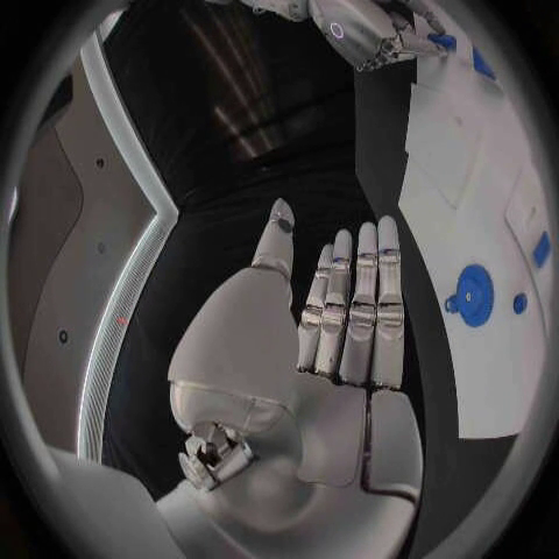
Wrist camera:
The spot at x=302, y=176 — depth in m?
about 1.115 metres
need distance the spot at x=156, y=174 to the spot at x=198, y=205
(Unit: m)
about 0.528 metres
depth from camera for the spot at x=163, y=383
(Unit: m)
about 0.787 metres
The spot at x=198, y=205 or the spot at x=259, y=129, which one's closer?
the spot at x=259, y=129
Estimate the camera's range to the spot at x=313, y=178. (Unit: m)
about 1.067 metres
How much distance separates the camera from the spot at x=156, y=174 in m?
about 1.155 metres
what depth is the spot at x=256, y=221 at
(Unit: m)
about 1.054 metres
